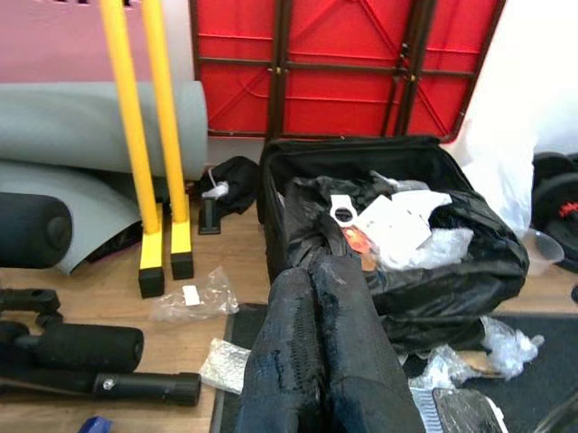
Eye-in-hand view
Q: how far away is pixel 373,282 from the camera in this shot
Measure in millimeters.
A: 675 millimeters
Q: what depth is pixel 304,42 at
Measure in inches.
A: 40.5 inches
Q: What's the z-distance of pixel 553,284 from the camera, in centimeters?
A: 100.2 centimeters
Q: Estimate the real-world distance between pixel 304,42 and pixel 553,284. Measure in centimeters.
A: 96.0 centimeters
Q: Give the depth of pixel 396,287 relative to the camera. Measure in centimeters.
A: 67.3 centimeters
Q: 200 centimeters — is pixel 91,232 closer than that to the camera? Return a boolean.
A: True
